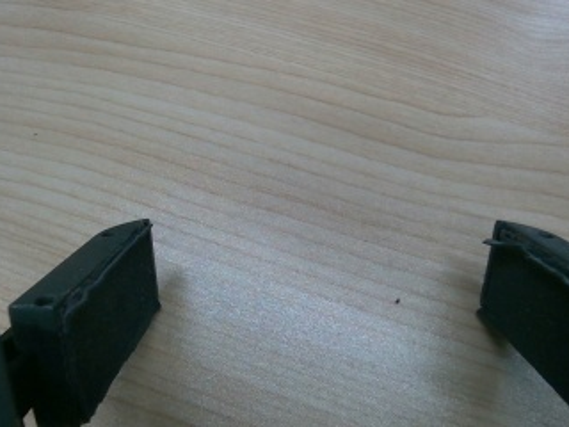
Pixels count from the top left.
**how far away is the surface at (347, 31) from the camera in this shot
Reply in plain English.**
Looks like 5.8 in.

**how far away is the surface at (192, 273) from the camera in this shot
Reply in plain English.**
Looks like 4.1 in.

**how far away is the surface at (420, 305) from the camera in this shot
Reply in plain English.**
Looks like 3.9 in.

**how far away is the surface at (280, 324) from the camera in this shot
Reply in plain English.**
Looks like 3.8 in.

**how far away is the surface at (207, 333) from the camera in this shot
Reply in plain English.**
Looks like 3.8 in.

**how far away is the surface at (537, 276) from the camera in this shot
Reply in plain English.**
Looks like 2.7 in.

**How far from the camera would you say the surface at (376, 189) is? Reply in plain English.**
It's 4.5 in away.

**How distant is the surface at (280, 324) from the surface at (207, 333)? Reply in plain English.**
My estimate is 0.7 in.

